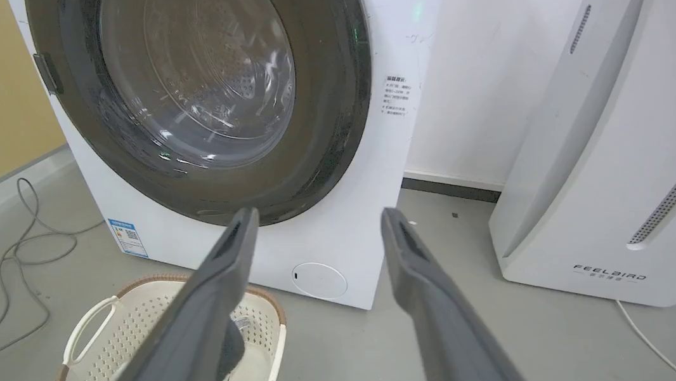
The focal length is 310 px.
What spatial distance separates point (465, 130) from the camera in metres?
0.90

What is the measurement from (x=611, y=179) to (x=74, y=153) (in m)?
0.95

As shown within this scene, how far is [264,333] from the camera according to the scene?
1.711 ft

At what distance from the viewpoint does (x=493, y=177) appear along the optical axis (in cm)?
95.8

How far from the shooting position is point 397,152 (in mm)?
425

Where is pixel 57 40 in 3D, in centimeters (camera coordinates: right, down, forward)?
(-38.8, -20.9, 39.7)

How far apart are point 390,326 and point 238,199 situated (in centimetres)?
41.2

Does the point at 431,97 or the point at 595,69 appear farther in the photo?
the point at 431,97

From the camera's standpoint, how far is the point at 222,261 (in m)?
0.08

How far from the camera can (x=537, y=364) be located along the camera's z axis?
0.60 m

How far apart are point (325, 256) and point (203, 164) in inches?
10.40

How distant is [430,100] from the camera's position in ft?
2.85

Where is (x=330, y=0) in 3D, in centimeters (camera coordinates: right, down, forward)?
(-0.7, -18.7, 31.1)

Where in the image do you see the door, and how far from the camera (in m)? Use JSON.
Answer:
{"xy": [328, 101], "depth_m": 0.372}

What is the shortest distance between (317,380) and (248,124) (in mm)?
459

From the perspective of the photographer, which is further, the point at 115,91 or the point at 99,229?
the point at 99,229

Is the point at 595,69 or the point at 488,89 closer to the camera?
the point at 595,69

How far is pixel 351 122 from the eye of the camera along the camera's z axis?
37.4 centimetres
